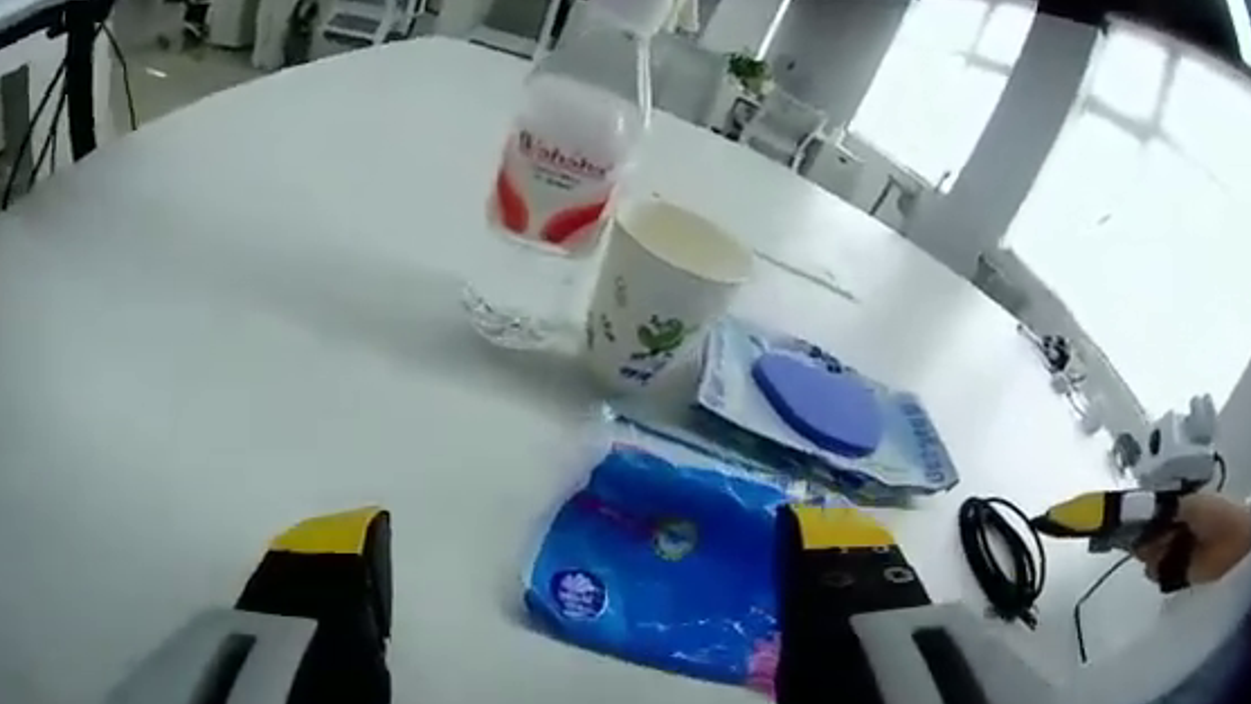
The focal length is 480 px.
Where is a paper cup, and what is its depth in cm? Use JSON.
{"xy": [671, 275], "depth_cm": 18.7}
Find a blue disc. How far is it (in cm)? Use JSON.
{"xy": [826, 405], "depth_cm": 27.0}
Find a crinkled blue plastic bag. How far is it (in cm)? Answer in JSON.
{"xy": [651, 570], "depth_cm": 15.2}
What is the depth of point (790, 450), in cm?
22.9
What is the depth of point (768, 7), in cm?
447.8
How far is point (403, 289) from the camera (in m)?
0.240
